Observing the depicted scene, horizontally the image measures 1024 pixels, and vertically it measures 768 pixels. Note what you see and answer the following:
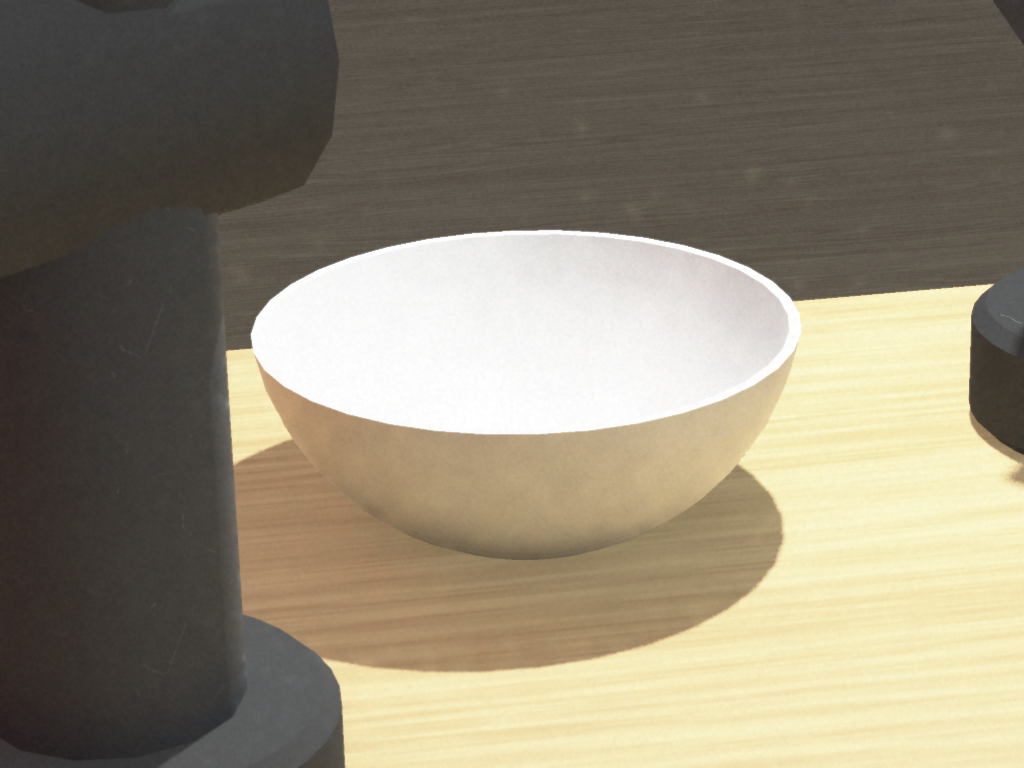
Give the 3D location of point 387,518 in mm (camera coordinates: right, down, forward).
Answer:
(-32, 35, 860)

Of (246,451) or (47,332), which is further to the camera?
(246,451)

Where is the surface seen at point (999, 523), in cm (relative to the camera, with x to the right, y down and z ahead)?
(13.1, 3.8, 88.7)

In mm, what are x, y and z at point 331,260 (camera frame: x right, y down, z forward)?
(-154, -106, 2821)

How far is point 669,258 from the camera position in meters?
0.935

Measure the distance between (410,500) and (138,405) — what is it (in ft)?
0.557

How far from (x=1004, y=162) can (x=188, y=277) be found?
239.8cm

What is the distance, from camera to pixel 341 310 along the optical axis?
92.7cm

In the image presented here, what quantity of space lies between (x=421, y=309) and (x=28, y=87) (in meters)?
0.322

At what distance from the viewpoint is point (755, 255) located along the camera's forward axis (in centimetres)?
280.7

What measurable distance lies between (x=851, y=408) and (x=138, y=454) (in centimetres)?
33.0

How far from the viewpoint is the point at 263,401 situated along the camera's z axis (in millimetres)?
978

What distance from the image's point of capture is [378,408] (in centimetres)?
92.6

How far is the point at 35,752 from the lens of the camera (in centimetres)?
71.1

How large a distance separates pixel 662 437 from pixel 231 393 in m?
0.200

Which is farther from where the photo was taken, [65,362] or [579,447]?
[579,447]

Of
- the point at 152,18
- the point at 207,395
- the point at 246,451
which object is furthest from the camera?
the point at 246,451

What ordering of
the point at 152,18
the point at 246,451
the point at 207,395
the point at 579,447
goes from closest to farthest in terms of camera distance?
the point at 152,18
the point at 207,395
the point at 579,447
the point at 246,451

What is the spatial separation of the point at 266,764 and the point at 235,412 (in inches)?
10.88

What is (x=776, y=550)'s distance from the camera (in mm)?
875

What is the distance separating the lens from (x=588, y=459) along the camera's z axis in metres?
0.821

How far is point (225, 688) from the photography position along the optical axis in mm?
719
